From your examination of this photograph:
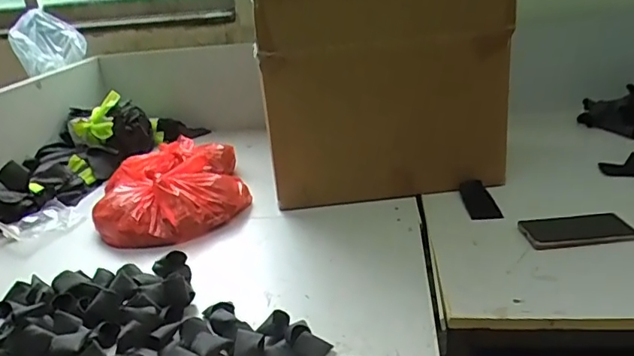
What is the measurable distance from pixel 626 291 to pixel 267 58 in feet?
2.078

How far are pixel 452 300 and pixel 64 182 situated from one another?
34.24 inches

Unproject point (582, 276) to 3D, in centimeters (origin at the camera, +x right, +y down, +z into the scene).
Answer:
(36.7, 13.6, 70.7)

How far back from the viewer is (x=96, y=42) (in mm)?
1523

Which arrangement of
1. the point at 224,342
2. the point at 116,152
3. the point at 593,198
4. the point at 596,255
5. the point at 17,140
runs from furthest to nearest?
the point at 116,152
the point at 17,140
the point at 593,198
the point at 596,255
the point at 224,342

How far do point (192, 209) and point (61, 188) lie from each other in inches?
14.86

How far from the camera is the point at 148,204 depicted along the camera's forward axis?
3.093 ft

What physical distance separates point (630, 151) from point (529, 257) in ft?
1.620

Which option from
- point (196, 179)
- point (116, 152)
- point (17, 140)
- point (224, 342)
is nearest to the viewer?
point (224, 342)

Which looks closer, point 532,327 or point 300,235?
point 532,327

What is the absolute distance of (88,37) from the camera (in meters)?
1.511

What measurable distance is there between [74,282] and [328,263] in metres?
0.379

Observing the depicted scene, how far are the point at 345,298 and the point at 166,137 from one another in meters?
0.921

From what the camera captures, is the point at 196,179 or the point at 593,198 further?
the point at 196,179

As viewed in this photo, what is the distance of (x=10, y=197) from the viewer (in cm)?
103.7

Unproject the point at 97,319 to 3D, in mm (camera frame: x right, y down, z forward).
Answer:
(-299, 193, 697)

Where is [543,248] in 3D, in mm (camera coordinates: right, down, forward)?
(347, 107, 782)

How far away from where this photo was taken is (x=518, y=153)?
1034 mm

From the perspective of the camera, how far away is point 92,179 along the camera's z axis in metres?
1.207

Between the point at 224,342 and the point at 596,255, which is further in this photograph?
the point at 596,255

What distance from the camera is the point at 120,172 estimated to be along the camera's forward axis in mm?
1072

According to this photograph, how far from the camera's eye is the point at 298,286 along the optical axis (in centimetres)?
75.3

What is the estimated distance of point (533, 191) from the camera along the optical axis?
3.037 ft
